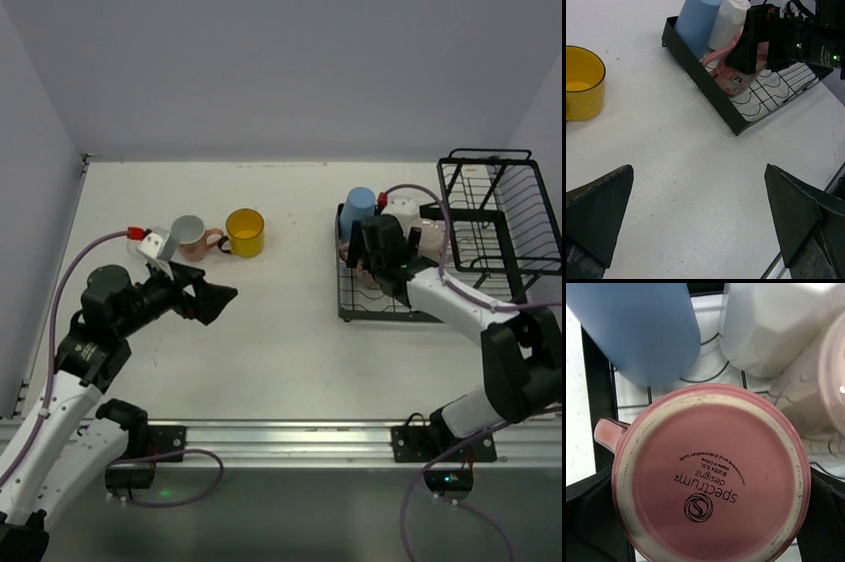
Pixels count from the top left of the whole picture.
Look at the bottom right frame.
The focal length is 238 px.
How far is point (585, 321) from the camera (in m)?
0.129
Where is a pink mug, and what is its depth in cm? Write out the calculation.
Position in the image: (710, 478)
Edge pixels: (617, 509), (806, 453)
Span in pixels = sqrt((806 - 617)^2 + (509 - 453)^2) = 197 px
Actual span: about 7.8 cm
Depth = focal length * actual span / span in pixels = 238 * 7.8 / 197 = 9.4 cm
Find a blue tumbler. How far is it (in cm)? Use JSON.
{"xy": [635, 328], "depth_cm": 12.8}
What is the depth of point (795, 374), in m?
0.148
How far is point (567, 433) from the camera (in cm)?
24.1
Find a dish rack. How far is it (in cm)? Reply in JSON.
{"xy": [595, 388], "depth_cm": 18.5}
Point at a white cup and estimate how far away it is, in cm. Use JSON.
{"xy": [780, 322], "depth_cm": 13.5}
